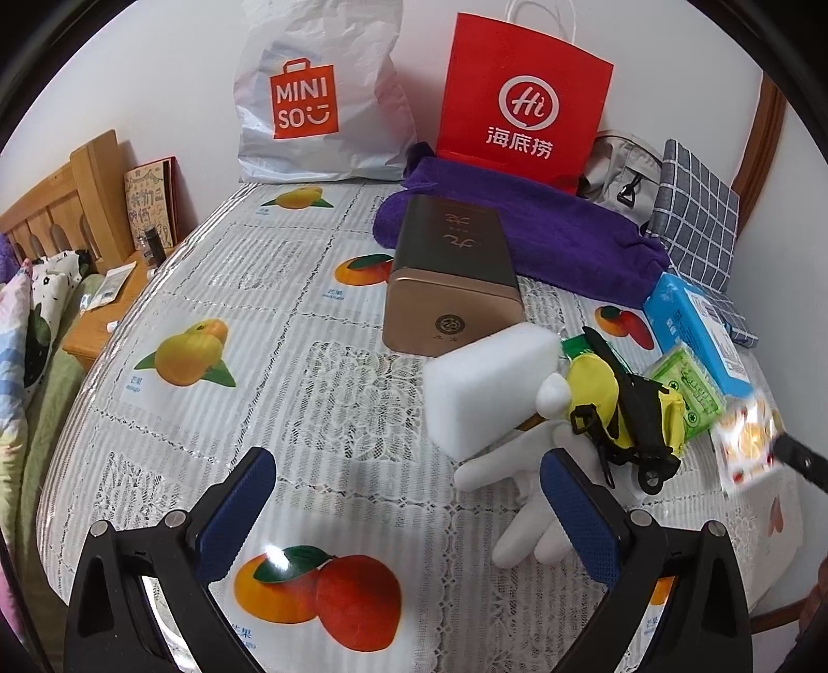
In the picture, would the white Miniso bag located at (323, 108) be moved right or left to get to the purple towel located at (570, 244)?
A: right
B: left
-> A
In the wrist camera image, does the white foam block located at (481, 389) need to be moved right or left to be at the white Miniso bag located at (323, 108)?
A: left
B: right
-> A
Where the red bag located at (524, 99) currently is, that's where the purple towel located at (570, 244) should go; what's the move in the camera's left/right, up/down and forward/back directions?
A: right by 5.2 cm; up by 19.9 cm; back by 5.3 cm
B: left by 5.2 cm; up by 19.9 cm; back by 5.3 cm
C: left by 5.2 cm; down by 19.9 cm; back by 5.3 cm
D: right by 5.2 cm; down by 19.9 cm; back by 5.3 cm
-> B
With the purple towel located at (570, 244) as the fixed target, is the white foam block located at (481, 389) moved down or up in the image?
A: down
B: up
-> B
